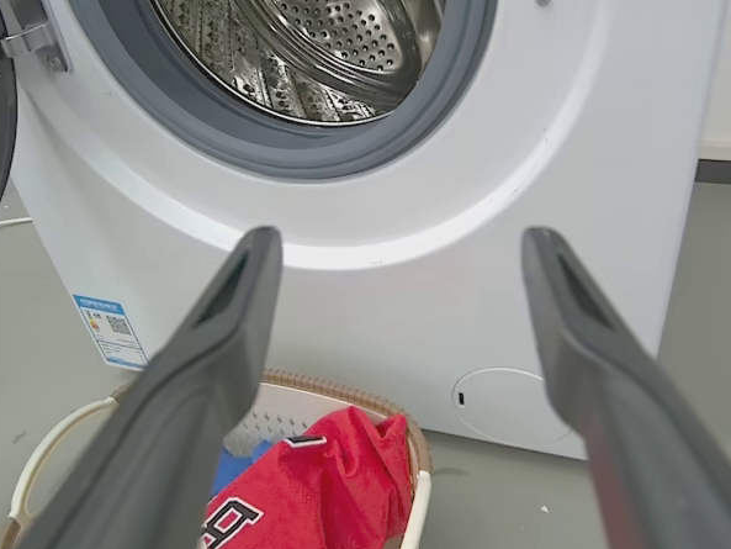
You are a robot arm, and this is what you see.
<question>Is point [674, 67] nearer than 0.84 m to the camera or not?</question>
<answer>yes</answer>
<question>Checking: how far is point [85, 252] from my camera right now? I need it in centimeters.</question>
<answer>I'd estimate 64.3 cm.</answer>
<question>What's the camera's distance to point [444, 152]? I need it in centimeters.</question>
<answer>Its depth is about 44.8 cm.</answer>
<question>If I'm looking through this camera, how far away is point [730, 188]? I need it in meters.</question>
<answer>Close to 0.959 m.</answer>
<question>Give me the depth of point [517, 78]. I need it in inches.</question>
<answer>Roughly 15.5 in.</answer>
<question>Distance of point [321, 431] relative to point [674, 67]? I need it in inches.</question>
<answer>The distance is about 15.3 in.</answer>
